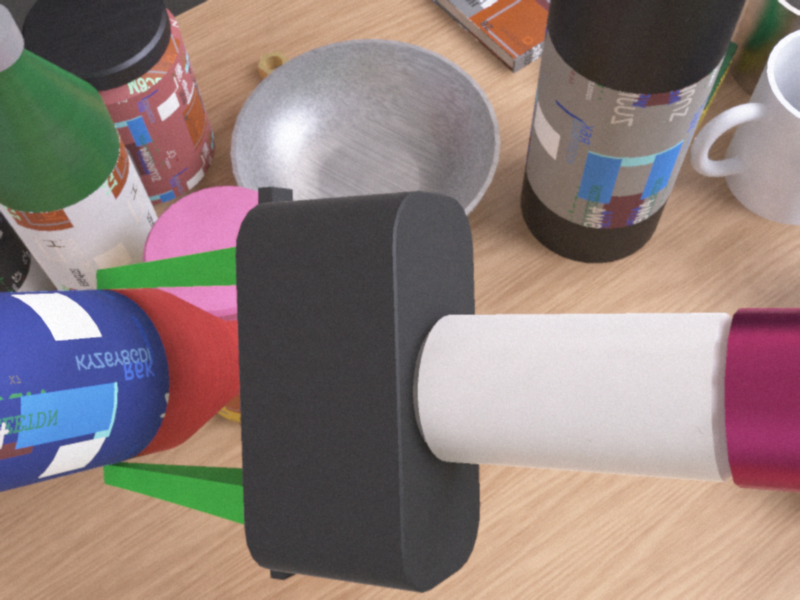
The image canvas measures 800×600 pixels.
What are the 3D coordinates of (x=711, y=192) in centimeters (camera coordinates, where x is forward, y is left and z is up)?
(59.3, -19.9, 6.9)

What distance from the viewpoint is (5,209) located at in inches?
17.74

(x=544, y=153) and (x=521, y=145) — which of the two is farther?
(x=521, y=145)

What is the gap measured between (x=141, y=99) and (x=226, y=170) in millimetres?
104

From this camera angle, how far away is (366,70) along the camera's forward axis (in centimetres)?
61.4

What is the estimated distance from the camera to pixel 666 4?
1.264ft

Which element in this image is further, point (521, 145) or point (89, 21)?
point (521, 145)

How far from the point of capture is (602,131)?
463 millimetres

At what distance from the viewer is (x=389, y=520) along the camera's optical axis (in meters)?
0.240

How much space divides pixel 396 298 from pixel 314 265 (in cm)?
2.6

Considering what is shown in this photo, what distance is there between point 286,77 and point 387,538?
1.371ft

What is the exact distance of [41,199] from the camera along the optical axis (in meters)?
0.435

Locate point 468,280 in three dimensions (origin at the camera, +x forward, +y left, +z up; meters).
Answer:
(0.276, -0.020, 0.006)

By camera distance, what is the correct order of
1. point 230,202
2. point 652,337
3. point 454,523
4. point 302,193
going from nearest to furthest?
point 652,337, point 454,523, point 230,202, point 302,193

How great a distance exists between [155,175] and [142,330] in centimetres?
28.8

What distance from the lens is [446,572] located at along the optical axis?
260 mm

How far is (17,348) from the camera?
0.258m
